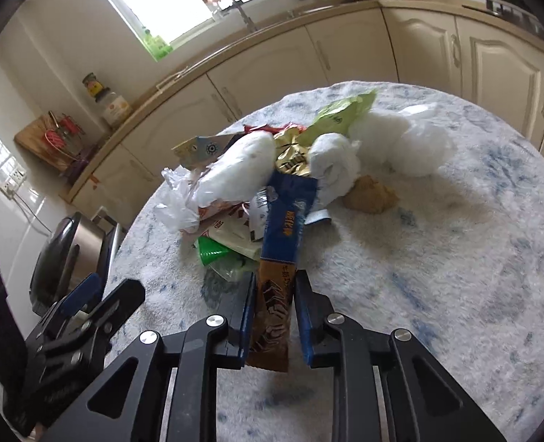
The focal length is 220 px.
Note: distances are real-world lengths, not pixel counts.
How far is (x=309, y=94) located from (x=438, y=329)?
0.31 meters

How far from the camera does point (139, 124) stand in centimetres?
67.4

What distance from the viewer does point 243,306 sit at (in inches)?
3.38

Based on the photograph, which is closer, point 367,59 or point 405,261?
point 405,261

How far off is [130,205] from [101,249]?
0.34 meters

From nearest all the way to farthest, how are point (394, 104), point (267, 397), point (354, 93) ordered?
point (267, 397) → point (394, 104) → point (354, 93)

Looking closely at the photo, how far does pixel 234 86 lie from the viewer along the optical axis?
27.65 inches

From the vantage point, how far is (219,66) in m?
0.63

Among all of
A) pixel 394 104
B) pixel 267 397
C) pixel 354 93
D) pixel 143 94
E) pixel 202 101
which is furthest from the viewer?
pixel 143 94

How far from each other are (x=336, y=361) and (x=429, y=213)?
0.11m

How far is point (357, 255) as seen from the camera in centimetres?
13.0

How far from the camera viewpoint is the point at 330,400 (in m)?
0.09

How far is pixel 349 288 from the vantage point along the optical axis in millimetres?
120

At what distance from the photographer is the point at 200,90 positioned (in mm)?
676

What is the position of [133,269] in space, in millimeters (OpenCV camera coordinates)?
(-170, 60, 231)

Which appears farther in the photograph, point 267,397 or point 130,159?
point 130,159

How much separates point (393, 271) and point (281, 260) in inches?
2.64

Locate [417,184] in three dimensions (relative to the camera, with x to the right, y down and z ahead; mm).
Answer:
(105, -27, 135)

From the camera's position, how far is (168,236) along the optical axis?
0.23 meters

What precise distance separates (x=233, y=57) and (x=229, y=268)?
30.20 inches

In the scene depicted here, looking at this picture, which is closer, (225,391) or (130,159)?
(225,391)

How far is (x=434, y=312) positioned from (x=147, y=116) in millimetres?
910

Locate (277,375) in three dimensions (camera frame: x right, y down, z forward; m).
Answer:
(0.003, 0.090, 0.107)
